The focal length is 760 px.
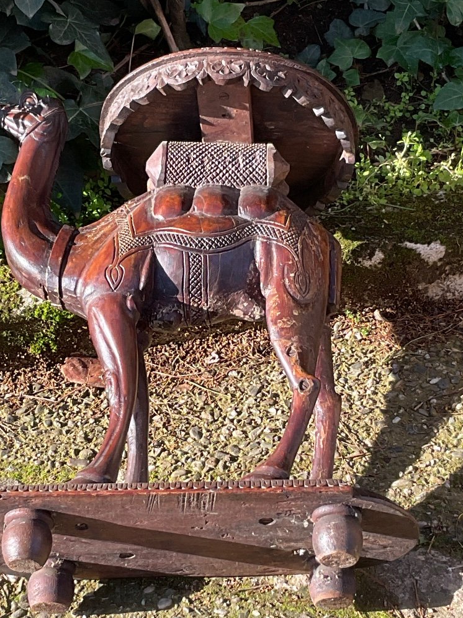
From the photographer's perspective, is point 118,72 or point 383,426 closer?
point 383,426

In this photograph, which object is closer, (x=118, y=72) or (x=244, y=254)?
(x=244, y=254)

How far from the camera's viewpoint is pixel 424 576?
196cm

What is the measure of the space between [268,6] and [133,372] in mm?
2417

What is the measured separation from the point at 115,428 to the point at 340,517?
0.52 m

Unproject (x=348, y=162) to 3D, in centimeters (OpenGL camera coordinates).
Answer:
(32, 40, -209)

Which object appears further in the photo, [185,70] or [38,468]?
[38,468]

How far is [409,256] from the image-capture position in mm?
2761

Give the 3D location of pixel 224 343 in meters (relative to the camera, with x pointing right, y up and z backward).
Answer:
(-0.03, -0.13, -2.81)

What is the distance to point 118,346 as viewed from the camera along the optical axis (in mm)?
1734

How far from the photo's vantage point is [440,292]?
2817 millimetres

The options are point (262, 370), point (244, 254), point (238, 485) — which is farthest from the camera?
point (262, 370)

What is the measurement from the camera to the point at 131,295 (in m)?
1.79

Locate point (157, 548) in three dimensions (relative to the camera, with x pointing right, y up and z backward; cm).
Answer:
(-17, -55, -173)

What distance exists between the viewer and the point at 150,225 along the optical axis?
1.88 metres

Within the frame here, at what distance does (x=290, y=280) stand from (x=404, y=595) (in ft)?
2.82

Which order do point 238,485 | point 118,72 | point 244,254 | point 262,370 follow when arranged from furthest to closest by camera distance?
1. point 118,72
2. point 262,370
3. point 244,254
4. point 238,485

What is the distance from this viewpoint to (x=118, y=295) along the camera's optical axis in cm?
178

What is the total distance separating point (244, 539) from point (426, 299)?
1.46 metres

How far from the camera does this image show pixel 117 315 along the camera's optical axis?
1760mm

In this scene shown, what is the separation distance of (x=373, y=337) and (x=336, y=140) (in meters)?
0.86

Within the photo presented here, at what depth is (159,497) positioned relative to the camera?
4.97 feet

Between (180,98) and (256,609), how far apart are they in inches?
53.1
